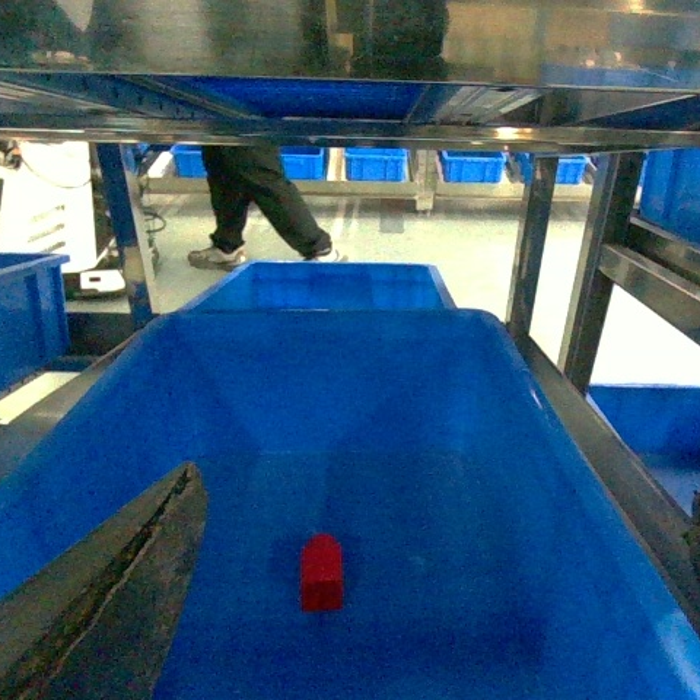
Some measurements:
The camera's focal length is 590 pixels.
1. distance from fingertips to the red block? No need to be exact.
38 cm
